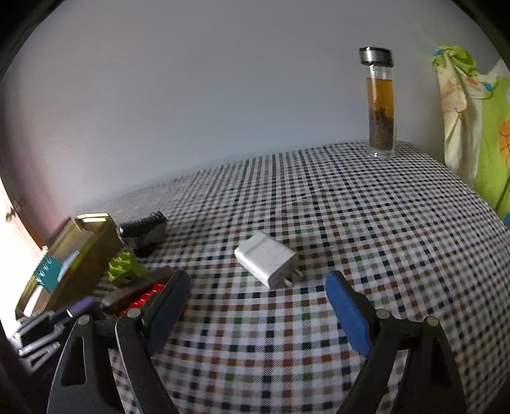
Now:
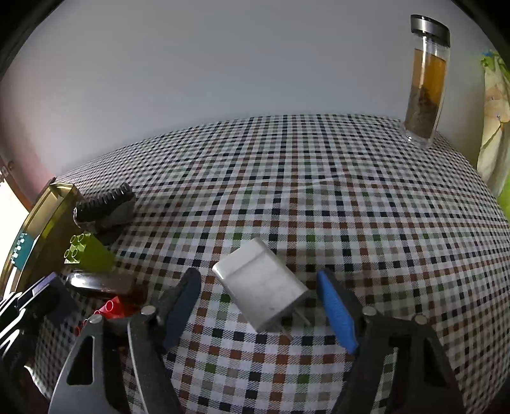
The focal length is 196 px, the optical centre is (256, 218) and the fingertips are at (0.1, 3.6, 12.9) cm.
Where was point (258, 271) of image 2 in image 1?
[264, 247]
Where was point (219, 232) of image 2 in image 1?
[235, 237]
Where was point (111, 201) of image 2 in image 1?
[148, 223]
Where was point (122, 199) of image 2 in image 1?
[157, 222]
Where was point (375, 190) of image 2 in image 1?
[343, 196]
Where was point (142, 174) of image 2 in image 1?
[165, 209]
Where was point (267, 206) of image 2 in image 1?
[266, 217]
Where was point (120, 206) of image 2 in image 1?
[155, 227]
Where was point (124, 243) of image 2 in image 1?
[160, 254]
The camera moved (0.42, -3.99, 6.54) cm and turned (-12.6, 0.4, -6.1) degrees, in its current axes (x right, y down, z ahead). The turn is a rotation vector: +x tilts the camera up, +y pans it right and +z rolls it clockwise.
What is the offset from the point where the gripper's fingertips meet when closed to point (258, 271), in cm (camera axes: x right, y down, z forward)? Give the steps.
In image 1: (264, 247)
Lens distortion: small
Without the rotation = (264, 247) rotated by (12.6, -0.4, 6.1) degrees = (262, 204)
Disparity in y = 204 - 271 = -67 px
Pixels from centre = 204 - 218 = -14 px
Depth = (focal length · move down - pixels from centre · move ahead) / disparity = (196 · (-3.99) - (-14) · 6.54) / (-67) = (-782.04 - (-91.56)) / (-67) = -690.48 / (-67) = 10.3 cm
Right of the camera = (x - centre x) · depth / focal length = (258 - 256) · 10.3 / 196 = 0.1 cm
Down from the camera = (y - centre y) · depth / focal length = (271 - 218) · 10.3 / 196 = 2.8 cm
Offset = (right, down, depth) - fingertips = (0.1, 2.8, 10.3) - (0.1, 3.6, 12.9) = (0.0, -0.8, -2.6) cm
Between the fingers? maybe
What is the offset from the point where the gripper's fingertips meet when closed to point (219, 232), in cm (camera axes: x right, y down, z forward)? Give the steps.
In image 1: (235, 237)
Lens distortion: small
Without the rotation = (235, 237) rotated by (12.6, -0.4, 6.1) degrees = (234, 191)
Disparity in y = 191 - 232 = -41 px
Pixels from centre = 191 - 218 = -27 px
Depth = (focal length · move down - pixels from centre · move ahead) / disparity = (196 · (-3.99) - (-27) · 6.54) / (-41) = (-782.04 - (-176.58)) / (-41) = -605.46 / (-41) = 14.8 cm
Right of the camera = (x - centre x) · depth / focal length = (219 - 256) · 14.8 / 196 = -2.8 cm
Down from the camera = (y - centre y) · depth / focal length = (232 - 218) · 14.8 / 196 = 1.1 cm
Offset = (right, down, depth) - fingertips = (-2.8, 1.1, 14.8) - (0.1, 3.6, 12.9) = (-2.9, -2.5, 1.9) cm
Between the fingers? no
